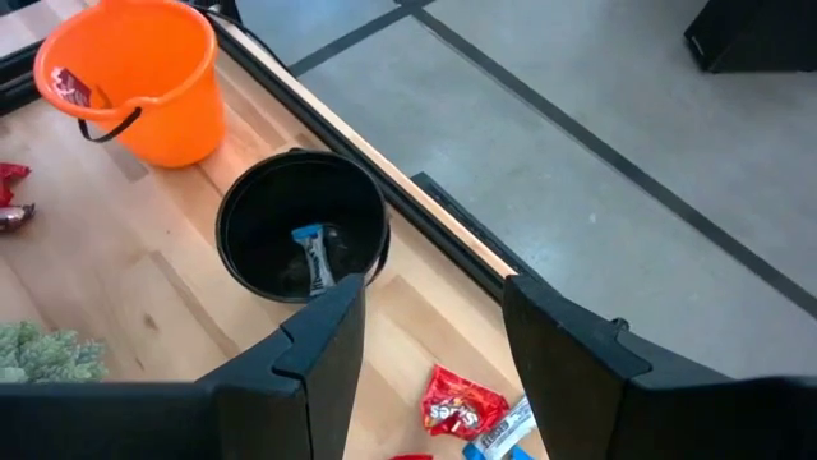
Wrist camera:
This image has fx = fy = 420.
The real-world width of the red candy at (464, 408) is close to seven centimetres.
